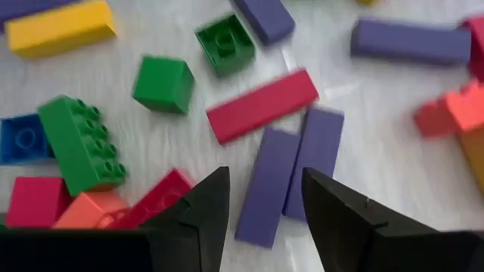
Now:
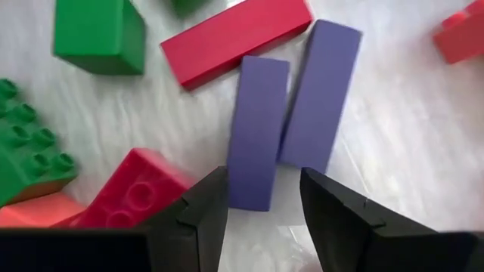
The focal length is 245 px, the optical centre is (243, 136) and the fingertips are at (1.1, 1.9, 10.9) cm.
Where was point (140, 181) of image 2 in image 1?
[174, 192]
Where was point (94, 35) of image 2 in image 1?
[159, 88]
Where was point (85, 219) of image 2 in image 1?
[130, 214]
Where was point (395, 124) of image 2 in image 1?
[377, 181]
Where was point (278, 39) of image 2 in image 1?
[290, 106]
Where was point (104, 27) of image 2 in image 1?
[167, 83]
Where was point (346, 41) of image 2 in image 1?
[333, 123]
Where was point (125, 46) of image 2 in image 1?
[178, 97]
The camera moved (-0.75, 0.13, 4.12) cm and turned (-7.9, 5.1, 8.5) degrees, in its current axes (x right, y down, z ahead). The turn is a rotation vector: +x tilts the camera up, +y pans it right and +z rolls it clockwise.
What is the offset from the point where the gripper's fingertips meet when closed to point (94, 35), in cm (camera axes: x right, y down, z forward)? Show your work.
In image 1: (159, 88)
Lens distortion: small
Without the rotation = (159, 88) rotated by (7.9, -5.1, -8.5) degrees = (121, 65)
Shift in y = 65 - 35 = 30 px
Pixels from centre = 65 - 136 = -71 px
Depth = (focal length × move down - pixels from centre × move ahead) / shift = (245 × 0.13 - (-71) × 4.12) / 30 = (31.85 - (-292.52)) / 30 = 324.37 / 30 = 10.8 cm
Right of the camera = (x - centre x) × depth / focal length = (94 - 243) × 10.8 / 245 = -6.6 cm
Down from the camera = (y - centre y) × depth / focal length = (35 - 136) × 10.8 / 245 = -4.5 cm
Offset = (right, down, depth) - fingertips = (-6.6, -4.5, 10.8) - (1.1, 1.9, 10.9) = (-7.7, -6.4, -0.1) cm
Between the fingers? no
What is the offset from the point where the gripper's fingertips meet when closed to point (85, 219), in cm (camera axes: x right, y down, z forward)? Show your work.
In image 1: (130, 214)
Lens distortion: small
Without the rotation = (130, 214) rotated by (7.9, -5.1, -8.5) degrees = (118, 198)
Shift in x = 118 - 85 = 33 px
Pixels from centre = 118 - 243 = -125 px
Depth = (focal length × move right - pixels from centre × move ahead) / shift = (245 × (-0.75) - (-125) × 4.12) / 33 = (-183.75 - (-515)) / 33 = 331.25 / 33 = 10.0 cm
Right of the camera = (x - centre x) × depth / focal length = (85 - 243) × 10.0 / 245 = -6.4 cm
Down from the camera = (y - centre y) × depth / focal length = (219 - 136) × 10.0 / 245 = 3.4 cm
Offset = (right, down, depth) - fingertips = (-6.4, 3.4, 10.0) - (1.1, 1.9, 10.9) = (-7.5, 1.5, -0.9) cm
Between the fingers? no
